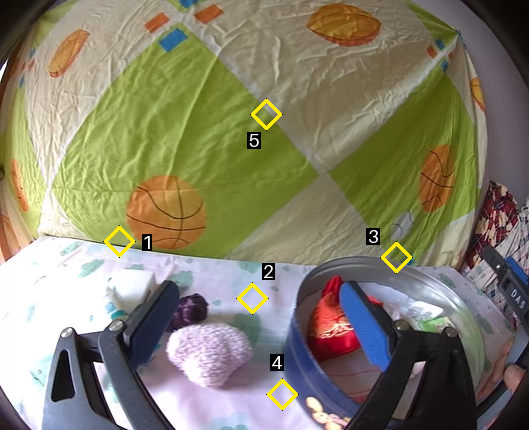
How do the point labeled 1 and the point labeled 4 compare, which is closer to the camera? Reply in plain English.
the point labeled 4
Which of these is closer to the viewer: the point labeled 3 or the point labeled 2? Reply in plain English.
I'd say the point labeled 2.
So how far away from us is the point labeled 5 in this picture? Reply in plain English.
I'd say 24.9 centimetres.
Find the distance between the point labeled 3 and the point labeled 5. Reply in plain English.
Around 40.1 centimetres, point to point.
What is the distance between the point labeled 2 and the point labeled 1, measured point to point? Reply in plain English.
Looks like 28.5 centimetres.
